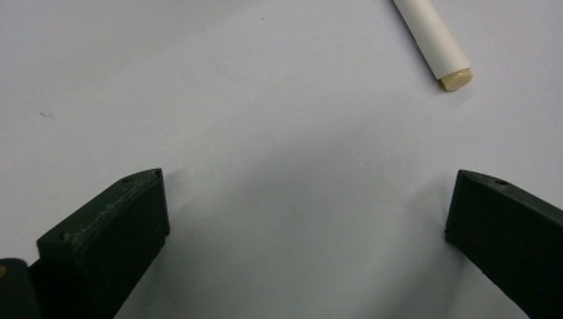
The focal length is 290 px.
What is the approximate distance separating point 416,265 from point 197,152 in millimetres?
88

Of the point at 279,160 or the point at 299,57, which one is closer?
the point at 279,160

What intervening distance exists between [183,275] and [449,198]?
96mm

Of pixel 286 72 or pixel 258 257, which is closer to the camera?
pixel 258 257

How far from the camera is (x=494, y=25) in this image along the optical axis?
0.460 feet

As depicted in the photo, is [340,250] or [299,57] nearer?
[340,250]

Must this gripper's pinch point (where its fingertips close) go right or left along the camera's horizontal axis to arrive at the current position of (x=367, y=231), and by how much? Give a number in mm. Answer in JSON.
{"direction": "right", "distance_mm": 20}

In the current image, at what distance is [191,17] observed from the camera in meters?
0.15

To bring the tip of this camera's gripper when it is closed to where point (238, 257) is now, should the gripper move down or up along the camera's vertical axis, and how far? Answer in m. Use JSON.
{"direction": "down", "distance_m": 0.025}

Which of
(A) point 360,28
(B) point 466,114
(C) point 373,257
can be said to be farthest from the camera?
(A) point 360,28

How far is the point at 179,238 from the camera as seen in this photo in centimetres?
9.9

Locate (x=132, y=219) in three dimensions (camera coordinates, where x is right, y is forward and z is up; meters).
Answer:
(-0.036, 0.069, -0.014)

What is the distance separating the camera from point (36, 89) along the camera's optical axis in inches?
5.02

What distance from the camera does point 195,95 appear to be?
125 mm

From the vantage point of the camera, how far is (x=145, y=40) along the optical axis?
139 millimetres

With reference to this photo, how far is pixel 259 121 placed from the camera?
119 millimetres

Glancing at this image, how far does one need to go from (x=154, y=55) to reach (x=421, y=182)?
129 millimetres

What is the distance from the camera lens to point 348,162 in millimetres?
110

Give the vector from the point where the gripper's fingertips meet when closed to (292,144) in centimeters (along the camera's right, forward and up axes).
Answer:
(-0.5, 0.0, 1.4)

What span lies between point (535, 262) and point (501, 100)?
88mm

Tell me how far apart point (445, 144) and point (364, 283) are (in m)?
0.06

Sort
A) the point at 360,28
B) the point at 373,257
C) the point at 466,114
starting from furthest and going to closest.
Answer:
the point at 360,28
the point at 466,114
the point at 373,257

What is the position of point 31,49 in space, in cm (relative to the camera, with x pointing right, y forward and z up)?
(-12.0, 13.8, 5.3)

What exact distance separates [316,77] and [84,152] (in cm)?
10.1

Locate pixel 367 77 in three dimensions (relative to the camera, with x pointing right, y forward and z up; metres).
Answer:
(0.038, 0.127, 0.036)

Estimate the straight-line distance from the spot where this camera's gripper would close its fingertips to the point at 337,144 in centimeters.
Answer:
1.8

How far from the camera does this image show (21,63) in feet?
0.44
